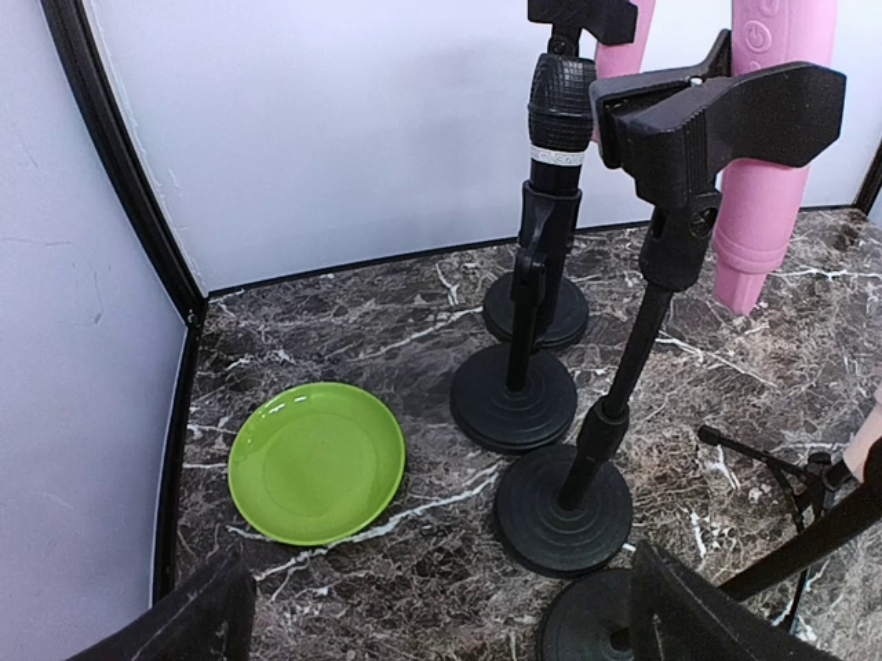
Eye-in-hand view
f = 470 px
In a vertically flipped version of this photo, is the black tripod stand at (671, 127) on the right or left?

right

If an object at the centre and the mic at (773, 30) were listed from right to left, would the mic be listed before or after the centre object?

before

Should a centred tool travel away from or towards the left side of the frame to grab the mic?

away from

